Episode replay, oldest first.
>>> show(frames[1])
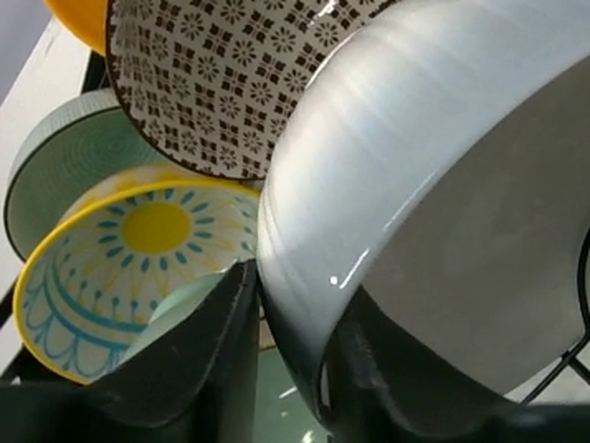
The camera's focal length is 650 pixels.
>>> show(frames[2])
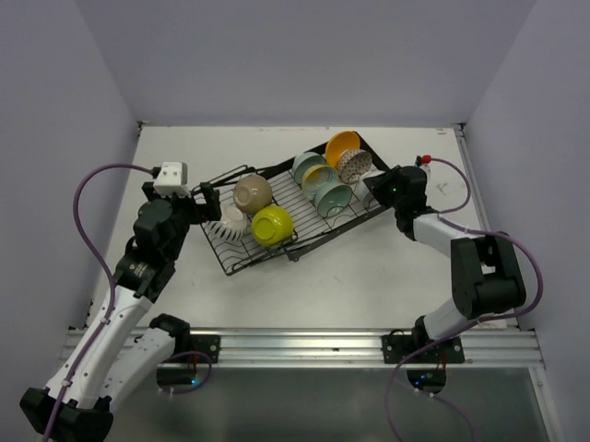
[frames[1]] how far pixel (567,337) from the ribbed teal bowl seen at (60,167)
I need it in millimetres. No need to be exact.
Around 203 millimeters.

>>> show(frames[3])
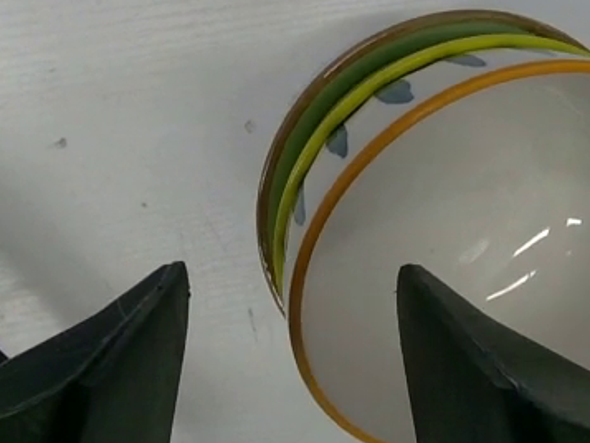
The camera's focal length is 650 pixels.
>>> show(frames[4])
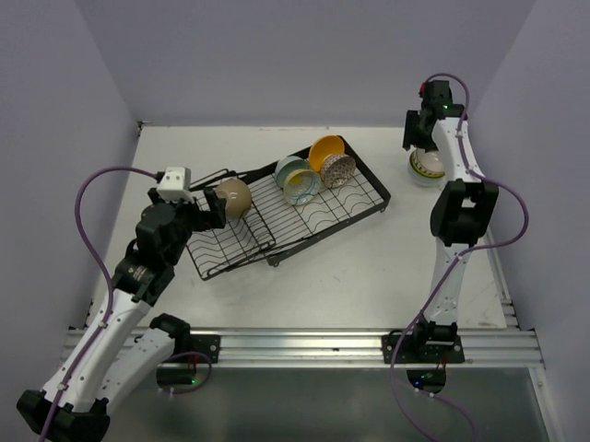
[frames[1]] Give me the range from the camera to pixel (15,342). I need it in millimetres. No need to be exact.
Around 666 millimeters.

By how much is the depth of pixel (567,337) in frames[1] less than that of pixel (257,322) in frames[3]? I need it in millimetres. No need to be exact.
106 millimeters.

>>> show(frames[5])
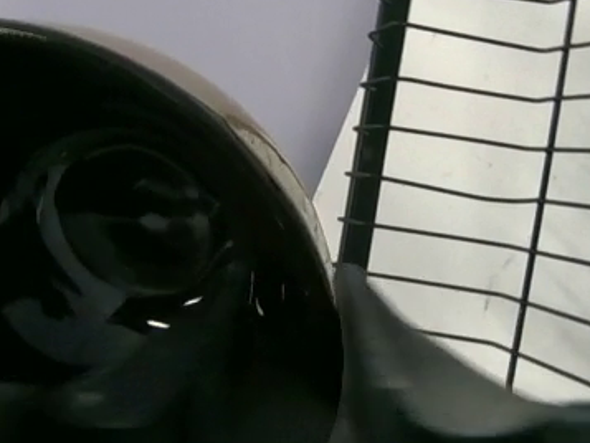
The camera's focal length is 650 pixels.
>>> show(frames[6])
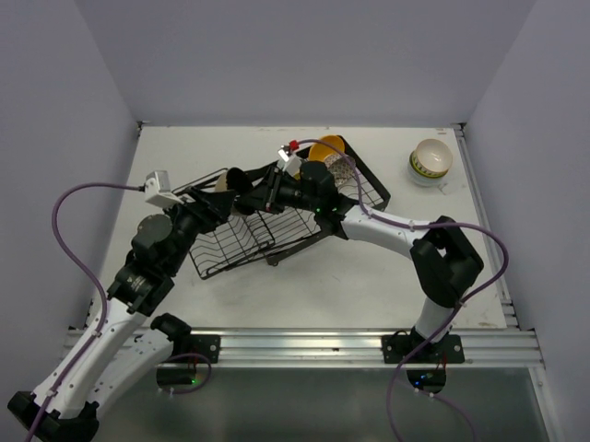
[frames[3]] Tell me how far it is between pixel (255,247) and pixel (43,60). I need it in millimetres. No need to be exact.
Around 110 millimeters.

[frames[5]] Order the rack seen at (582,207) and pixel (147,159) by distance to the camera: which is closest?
Pixel (147,159).

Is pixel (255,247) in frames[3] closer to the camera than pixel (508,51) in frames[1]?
No.

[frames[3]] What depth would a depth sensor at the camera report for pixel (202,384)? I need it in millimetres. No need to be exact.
Around 293 millimeters.

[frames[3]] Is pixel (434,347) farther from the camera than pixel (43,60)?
No.

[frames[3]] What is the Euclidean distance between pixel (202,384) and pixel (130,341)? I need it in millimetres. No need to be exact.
Around 202 millimeters.

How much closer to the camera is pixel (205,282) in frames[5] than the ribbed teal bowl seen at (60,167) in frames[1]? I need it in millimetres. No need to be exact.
100 millimeters.

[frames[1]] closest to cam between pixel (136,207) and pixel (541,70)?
Pixel (541,70).

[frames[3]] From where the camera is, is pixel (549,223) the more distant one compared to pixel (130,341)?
Yes.

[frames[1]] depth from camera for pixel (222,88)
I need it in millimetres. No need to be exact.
Around 239 millimeters.

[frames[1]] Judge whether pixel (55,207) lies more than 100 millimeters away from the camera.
Yes.

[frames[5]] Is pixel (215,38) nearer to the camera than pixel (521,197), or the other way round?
Pixel (521,197).

